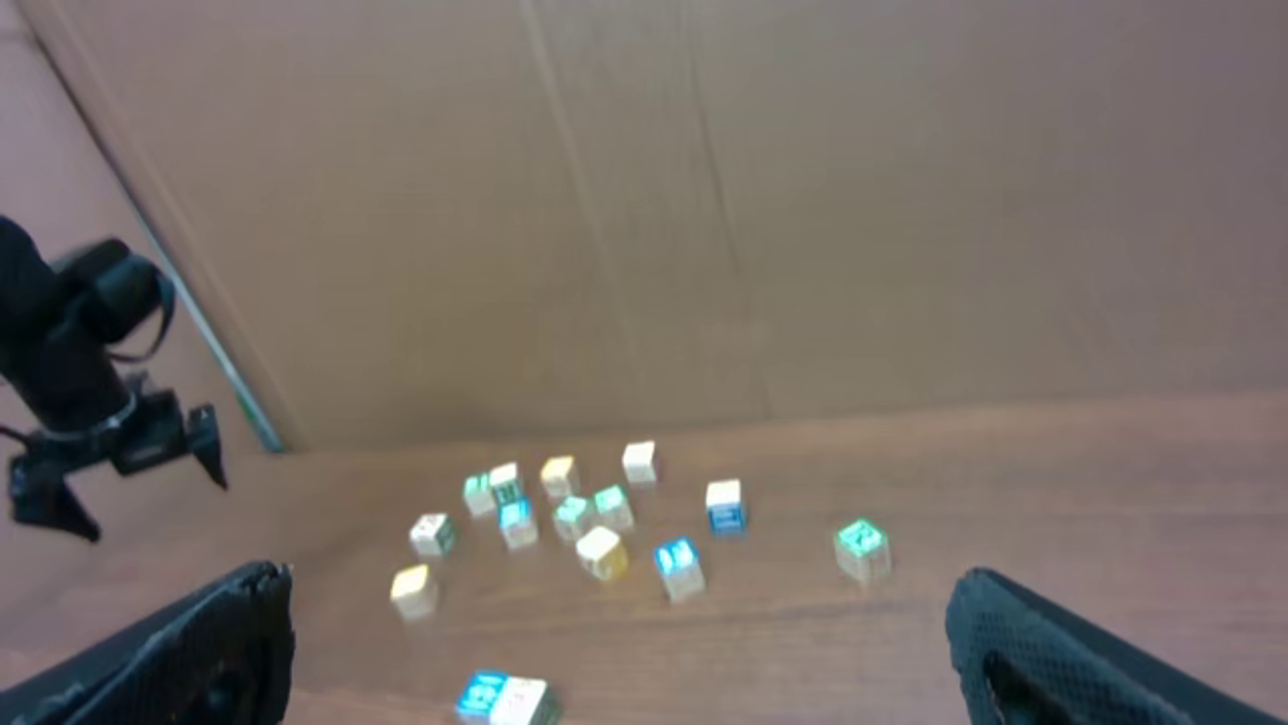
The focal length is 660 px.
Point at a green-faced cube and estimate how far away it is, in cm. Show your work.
Pixel: (860, 540)
Opposite edges: (851, 526), (877, 578)
Size in the image = √((877 - 851)² + (578 - 526)²) = 58 px
Actual size ≈ 4.1 cm
Depth = focal length · actual size / size in the image = 660 · 4.1 / 58 = 46.7 cm
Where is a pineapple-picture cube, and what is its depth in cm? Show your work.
Pixel: (600, 550)
Opposite edges: (586, 536), (623, 573)
Size in the image = √((623 - 586)² + (573 - 536)²) = 52 px
Actual size ≈ 4.5 cm
Depth = focal length · actual size / size in the image = 660 · 4.5 / 52 = 57.1 cm
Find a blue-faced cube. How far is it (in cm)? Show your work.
Pixel: (677, 562)
Opposite edges: (671, 543), (689, 596)
Size in the image = √((689 - 671)² + (596 - 543)²) = 56 px
Actual size ≈ 4.4 cm
Depth = focal length · actual size / size in the image = 660 · 4.4 / 56 = 51.9 cm
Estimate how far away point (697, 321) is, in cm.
69.6
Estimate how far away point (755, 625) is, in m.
0.479
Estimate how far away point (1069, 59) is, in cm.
49.2
